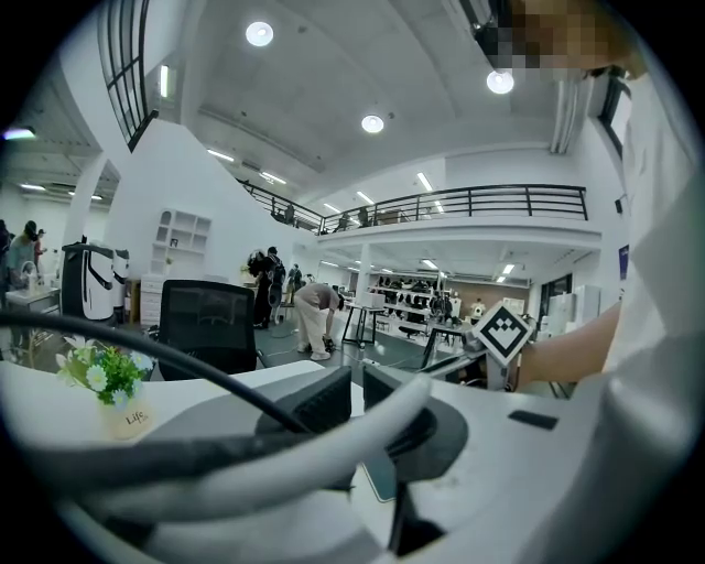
Distance of the spot at pixel x=369, y=295 from camera < 7m? -> yes
Distance of the spot at pixel x=337, y=128 from camera < 8m? -> yes
Distance of the spot at pixel x=308, y=340 from camera < 1.8m? -> no
